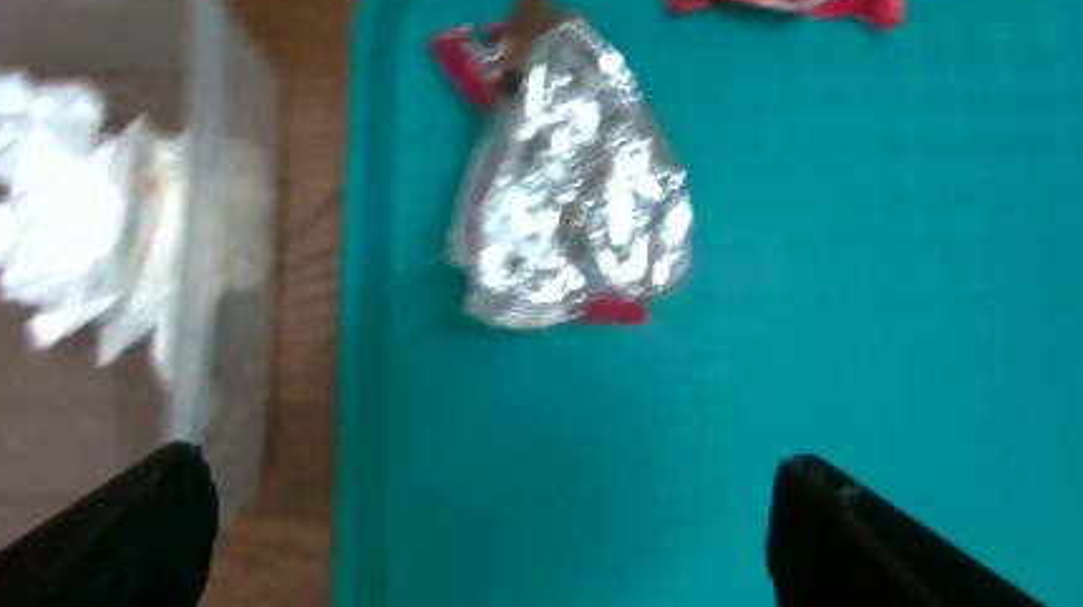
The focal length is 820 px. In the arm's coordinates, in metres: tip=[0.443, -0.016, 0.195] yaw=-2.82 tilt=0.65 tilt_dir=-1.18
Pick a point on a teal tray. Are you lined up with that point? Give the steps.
Teal tray: at (958, 316)
Going straight down, the gripper lands at: (521, 398)
Offset right in the picture ≈ 0.153 m
Offset up in the picture ≈ 0.029 m
Picture right, in the arm's axes = (cos(yaw), sin(yaw)) = (cos(-2.82), sin(-2.82)) = (-0.949, -0.316)
Picture up, in the arm's axes = (-sin(yaw), cos(yaw)) = (0.316, -0.949)
Move = offset right × picture right + offset up × picture up = 0.153 × (-0.949, -0.316) + 0.029 × (0.316, -0.949) = (-0.136, -0.076) m
Target = tip + move = (0.443, -0.016) + (-0.136, -0.076) = (0.307, -0.092) m
Length of the move = √((-0.136)² + (-0.076)²) = 0.156 m
Lined up (within 0.02 m)? 0.156 ≥ 0.02, so no
